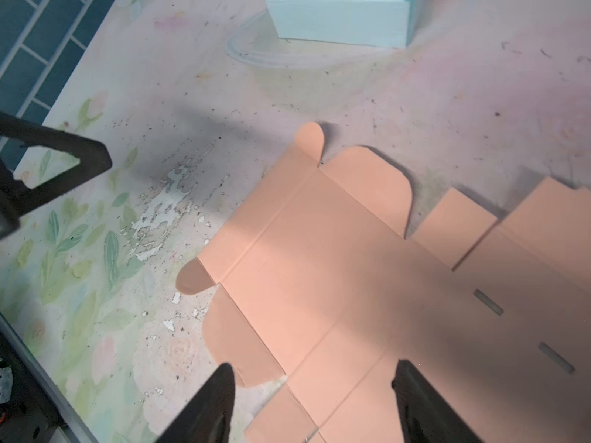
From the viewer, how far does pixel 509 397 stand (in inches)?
5.78

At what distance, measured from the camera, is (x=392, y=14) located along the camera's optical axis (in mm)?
221

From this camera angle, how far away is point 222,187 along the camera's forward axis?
276 mm

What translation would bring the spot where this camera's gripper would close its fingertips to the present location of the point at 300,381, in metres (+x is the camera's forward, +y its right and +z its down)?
(0.102, -0.001, 0.065)

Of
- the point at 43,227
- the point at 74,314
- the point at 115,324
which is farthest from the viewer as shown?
the point at 43,227

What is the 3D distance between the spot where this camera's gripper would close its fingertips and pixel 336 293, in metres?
0.115

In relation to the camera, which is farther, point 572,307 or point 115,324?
point 115,324

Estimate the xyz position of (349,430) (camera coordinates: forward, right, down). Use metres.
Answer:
(0.173, 0.039, 0.142)

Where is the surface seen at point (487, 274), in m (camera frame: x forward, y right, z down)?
(0.169, 0.137, 0.035)

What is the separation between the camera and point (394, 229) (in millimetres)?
200

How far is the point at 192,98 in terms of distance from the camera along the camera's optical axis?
0.331 m

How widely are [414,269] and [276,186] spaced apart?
0.471ft

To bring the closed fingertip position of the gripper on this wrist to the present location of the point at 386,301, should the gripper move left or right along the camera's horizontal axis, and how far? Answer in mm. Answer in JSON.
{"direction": "right", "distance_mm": 66}

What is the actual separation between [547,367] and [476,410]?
0.167 feet

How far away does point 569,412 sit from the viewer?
135 mm

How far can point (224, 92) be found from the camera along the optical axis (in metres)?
0.314

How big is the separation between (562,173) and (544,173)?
0.034 feet

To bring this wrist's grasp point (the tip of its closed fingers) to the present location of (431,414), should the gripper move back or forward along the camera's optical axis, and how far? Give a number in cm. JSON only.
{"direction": "back", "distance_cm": 2.9}

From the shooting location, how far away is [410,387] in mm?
75

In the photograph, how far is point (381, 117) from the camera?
23.1 cm

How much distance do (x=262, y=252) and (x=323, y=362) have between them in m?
0.103

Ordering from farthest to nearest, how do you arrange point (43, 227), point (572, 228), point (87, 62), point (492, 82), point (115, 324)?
1. point (87, 62)
2. point (43, 227)
3. point (115, 324)
4. point (492, 82)
5. point (572, 228)

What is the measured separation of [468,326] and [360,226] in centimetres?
10.2

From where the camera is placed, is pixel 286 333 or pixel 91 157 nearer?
pixel 91 157

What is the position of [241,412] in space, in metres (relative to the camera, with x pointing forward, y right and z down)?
(0.204, -0.044, 0.148)

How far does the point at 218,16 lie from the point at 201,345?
1.275 feet

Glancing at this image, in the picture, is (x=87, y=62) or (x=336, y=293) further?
(x=87, y=62)
